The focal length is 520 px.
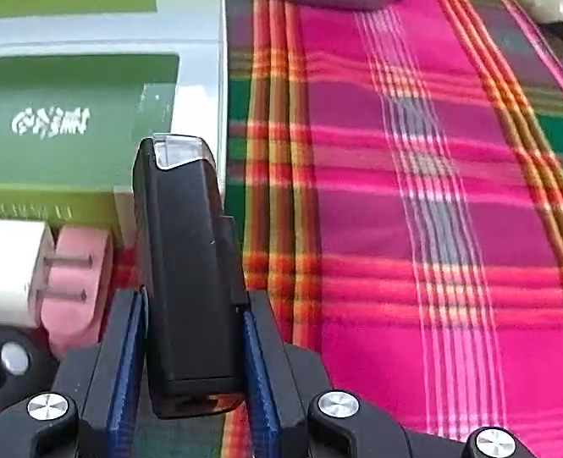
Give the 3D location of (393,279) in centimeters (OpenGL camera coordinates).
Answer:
(4.4, -2.0, -20.0)

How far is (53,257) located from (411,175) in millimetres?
157

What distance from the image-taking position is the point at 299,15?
1.017 feet

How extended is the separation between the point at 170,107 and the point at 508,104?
19.3cm

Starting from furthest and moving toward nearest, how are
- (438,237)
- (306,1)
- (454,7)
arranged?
1. (454,7)
2. (306,1)
3. (438,237)

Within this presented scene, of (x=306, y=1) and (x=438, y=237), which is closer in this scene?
(x=438, y=237)

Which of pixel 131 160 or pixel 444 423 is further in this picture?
pixel 131 160

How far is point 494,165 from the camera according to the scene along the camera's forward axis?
24.6cm

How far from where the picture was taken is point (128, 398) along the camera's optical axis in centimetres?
8.4

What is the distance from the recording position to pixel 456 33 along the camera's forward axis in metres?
0.325

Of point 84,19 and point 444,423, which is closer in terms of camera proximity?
point 444,423

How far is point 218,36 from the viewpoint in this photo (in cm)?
27.7

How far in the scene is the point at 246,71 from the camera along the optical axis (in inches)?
10.59

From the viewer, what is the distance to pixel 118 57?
0.867 feet

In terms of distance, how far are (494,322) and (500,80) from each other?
171mm

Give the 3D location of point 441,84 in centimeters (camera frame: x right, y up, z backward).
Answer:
(9.5, 8.0, -28.4)

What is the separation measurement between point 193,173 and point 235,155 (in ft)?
0.375

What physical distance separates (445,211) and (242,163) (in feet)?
0.306

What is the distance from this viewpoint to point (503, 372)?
0.180 meters

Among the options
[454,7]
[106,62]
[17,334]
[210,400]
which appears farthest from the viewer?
[454,7]

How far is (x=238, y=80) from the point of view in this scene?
0.868ft

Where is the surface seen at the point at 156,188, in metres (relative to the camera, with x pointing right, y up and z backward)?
(-0.028, 0.009, -0.115)

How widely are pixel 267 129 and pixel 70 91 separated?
10.3 centimetres
